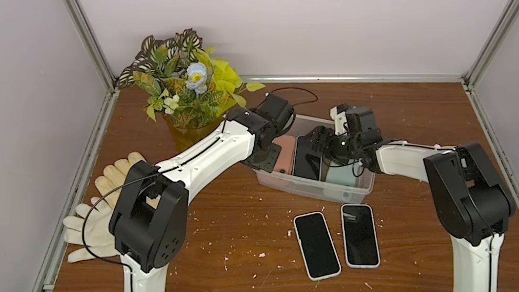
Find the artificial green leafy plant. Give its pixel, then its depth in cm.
(188, 85), 87.0 cm
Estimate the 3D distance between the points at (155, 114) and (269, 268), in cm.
43.2
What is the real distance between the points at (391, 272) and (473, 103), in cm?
66.9
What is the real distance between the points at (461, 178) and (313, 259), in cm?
40.0
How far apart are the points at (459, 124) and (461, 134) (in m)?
0.046
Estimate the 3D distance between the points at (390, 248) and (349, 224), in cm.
10.4
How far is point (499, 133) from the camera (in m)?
1.153
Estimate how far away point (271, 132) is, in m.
0.699
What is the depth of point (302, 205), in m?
0.960
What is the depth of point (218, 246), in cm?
89.6
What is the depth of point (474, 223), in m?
0.547
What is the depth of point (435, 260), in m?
0.866
